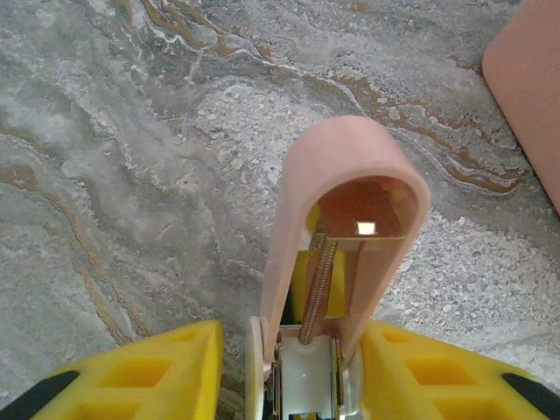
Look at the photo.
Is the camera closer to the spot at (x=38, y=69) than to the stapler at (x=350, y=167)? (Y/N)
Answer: N
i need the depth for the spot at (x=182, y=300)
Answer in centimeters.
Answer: about 10.3 cm
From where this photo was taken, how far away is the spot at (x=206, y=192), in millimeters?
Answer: about 112 mm
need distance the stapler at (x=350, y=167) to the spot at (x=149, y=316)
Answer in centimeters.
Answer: about 8.0 cm
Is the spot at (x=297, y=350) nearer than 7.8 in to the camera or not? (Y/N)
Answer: Y
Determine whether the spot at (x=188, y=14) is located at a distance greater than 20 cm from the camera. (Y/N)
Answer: N
